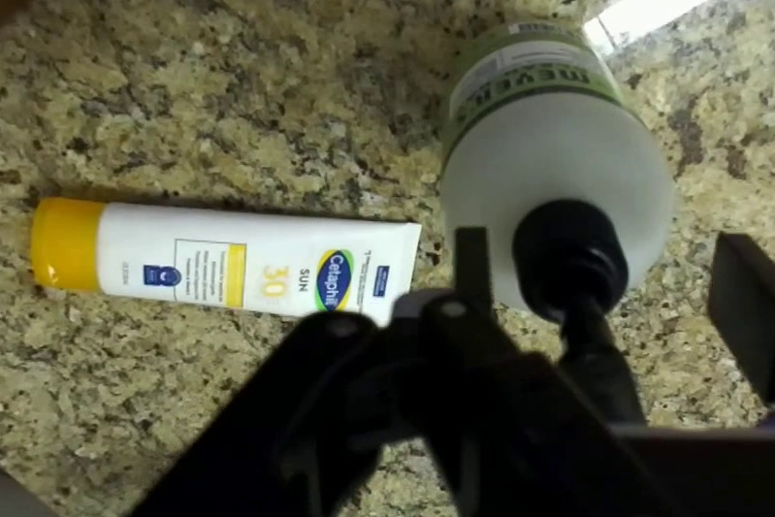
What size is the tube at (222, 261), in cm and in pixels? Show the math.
Actual size ~ 16.2 cm
Opposite edges: (31, 247), (412, 275)
Apparent size = sqrt((412 - 31)**2 + (275 - 247)**2) = 382 px
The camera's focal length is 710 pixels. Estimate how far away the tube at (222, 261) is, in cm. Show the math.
Distance = focal length * actual size / apparent size = 710 * 16.2 / 382 = 30.1 cm
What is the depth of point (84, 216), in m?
0.30
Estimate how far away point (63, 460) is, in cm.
39.6
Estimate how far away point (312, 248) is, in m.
0.32
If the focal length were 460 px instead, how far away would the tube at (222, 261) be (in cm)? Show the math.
Distance = focal length * actual size / apparent size = 460 * 16.2 / 382 = 19.5 cm
